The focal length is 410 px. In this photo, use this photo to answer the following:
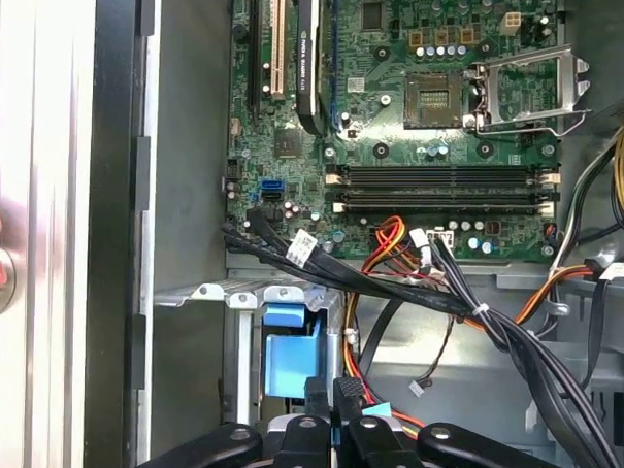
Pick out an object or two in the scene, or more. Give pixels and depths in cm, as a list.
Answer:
- blue carrier (287, 363): 17.3 cm

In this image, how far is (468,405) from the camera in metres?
0.311

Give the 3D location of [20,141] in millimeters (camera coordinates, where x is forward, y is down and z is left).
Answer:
(371, -85, 270)

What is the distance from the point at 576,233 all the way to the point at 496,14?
16.7cm

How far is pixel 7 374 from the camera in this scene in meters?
0.367

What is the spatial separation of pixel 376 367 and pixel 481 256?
4.58 inches

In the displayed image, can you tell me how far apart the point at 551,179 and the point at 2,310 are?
470 mm

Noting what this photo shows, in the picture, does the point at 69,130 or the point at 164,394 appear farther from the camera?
the point at 69,130

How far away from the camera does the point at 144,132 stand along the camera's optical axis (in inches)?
6.83

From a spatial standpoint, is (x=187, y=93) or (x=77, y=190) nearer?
(x=187, y=93)

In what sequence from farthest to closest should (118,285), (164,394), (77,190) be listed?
(77,190), (164,394), (118,285)

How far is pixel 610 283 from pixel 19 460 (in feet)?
1.588

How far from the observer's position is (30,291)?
1.203 feet

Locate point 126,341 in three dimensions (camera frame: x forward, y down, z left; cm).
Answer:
(16.6, 4.5, 7.7)

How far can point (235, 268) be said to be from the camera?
32.9 centimetres

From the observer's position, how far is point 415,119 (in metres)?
0.304

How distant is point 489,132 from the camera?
0.293 metres

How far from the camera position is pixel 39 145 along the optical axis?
369 millimetres
